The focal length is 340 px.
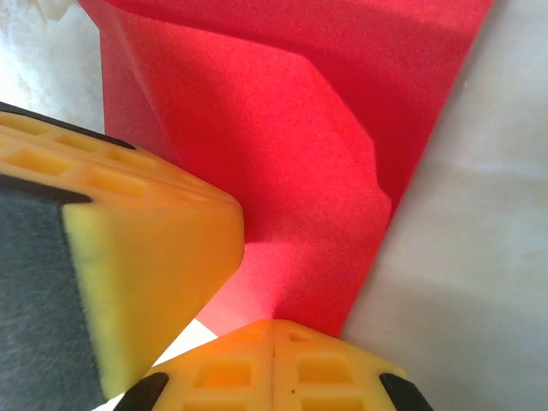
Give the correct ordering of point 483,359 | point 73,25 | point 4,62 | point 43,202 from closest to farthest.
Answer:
point 43,202 < point 483,359 < point 73,25 < point 4,62

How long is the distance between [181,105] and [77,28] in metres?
0.05

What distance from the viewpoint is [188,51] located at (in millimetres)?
78

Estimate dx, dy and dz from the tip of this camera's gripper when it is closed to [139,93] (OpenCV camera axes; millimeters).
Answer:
(-38, -68, 0)

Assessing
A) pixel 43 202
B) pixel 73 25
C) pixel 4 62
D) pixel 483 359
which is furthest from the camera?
pixel 4 62

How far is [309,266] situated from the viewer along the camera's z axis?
0.258 ft

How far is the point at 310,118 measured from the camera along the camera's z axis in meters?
0.07

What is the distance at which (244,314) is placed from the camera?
3.87 inches

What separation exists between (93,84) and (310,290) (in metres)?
0.09

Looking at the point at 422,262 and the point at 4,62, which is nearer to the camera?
the point at 422,262

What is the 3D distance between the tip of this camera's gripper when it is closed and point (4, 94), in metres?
0.16

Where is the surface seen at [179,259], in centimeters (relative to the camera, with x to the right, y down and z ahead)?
(-1.7, 0.9, 6.0)

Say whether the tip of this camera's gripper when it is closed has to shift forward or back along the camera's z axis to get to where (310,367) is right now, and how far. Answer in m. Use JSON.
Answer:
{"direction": "back", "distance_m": 0.022}

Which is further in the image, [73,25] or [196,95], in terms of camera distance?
[73,25]

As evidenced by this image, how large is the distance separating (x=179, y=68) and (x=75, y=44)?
0.167 feet

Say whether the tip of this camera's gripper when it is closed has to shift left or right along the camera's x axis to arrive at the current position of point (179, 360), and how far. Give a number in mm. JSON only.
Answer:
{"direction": "left", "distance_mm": 20}

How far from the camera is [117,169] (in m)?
0.06

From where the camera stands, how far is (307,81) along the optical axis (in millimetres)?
64

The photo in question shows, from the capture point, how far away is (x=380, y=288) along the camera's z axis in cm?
7.1

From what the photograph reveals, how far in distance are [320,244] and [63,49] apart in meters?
0.11

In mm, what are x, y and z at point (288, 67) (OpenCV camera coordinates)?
(3, -28, 66)

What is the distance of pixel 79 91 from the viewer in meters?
0.11

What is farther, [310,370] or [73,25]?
[73,25]

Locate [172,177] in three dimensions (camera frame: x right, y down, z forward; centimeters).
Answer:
(-2.4, -0.7, 7.9)

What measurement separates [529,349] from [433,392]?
22mm

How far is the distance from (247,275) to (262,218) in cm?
1.9

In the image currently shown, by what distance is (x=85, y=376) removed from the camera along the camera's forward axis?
0.05 meters
